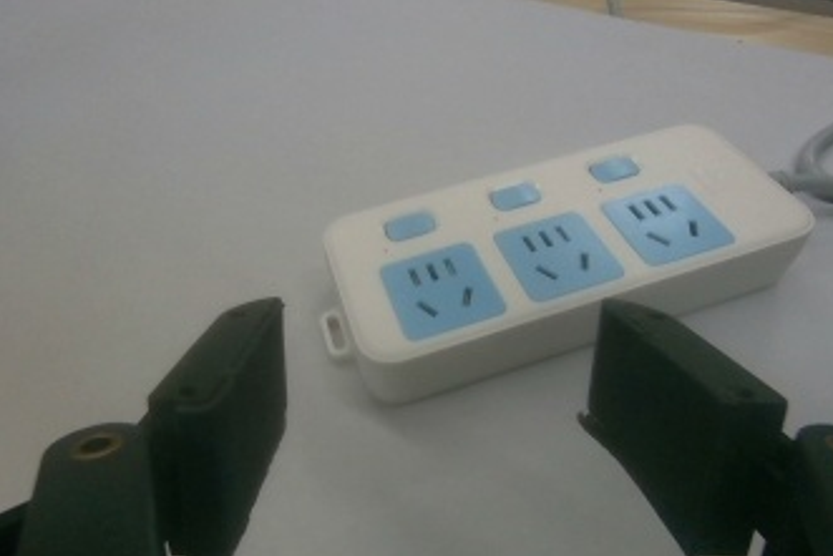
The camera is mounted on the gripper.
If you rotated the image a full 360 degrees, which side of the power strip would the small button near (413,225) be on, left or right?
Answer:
left
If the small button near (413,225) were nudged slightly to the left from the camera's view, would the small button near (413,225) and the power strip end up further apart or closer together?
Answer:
further apart
